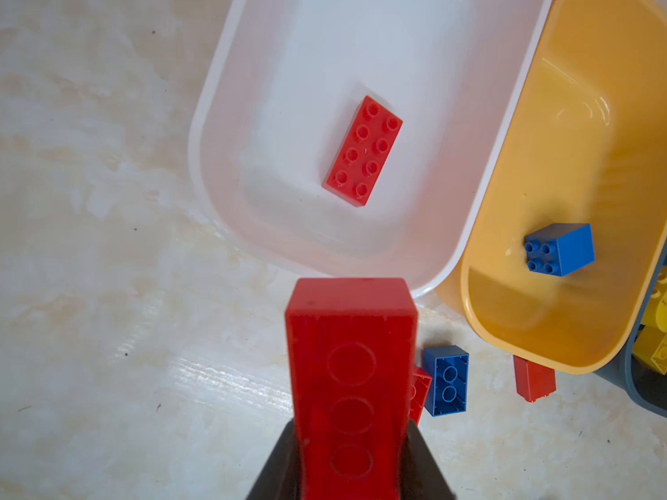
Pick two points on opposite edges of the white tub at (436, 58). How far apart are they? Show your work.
Actual span ~ 16.4 cm
Opposite edges: (211, 63), (495, 161)
Span in pixels = sqrt((495 - 211)**2 + (161 - 63)**2) = 300 px
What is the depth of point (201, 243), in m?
0.21
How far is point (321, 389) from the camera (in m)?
0.08
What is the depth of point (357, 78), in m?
0.22
